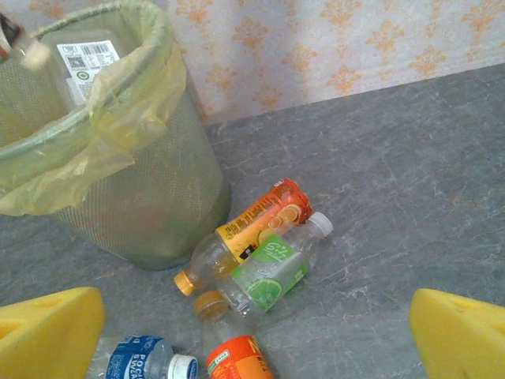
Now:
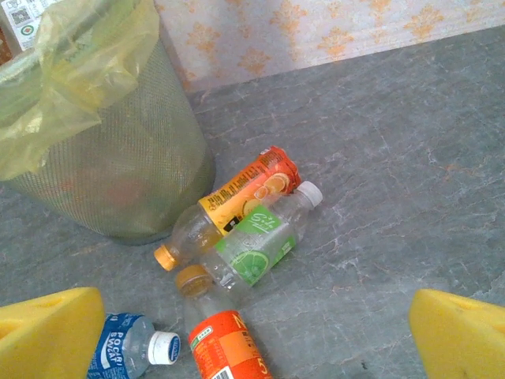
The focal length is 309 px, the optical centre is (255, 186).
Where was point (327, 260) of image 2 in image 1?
[338, 288]
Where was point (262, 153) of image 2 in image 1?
[276, 185]
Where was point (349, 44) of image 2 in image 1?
[357, 81]
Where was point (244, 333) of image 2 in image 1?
[258, 358]
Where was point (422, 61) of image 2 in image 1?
[427, 97]
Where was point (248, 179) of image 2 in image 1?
[263, 210]
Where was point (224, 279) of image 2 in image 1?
[240, 305]
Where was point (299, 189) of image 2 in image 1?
[310, 219]
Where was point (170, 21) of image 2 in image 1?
[191, 62]
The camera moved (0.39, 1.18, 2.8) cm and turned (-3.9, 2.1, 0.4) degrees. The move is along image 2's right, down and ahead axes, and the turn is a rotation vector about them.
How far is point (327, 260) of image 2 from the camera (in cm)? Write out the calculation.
Same point in image 1: (338, 288)
Lens distortion: small
Without the rotation = (338, 288) rotated by (3.9, -2.1, -0.4) degrees = (325, 264)
Disparity in y = 264 - 260 = 4 px, too small to triangulate
Depth by eye ≈ 36.3 cm
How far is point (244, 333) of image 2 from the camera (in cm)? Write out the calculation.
Same point in image 1: (258, 358)
Lens distortion: small
Without the rotation = (258, 358) rotated by (3.9, -2.1, -0.4) degrees = (248, 331)
Disparity in x = 248 - 244 = 4 px, too small to triangulate
Depth by eye ≈ 30.1 cm
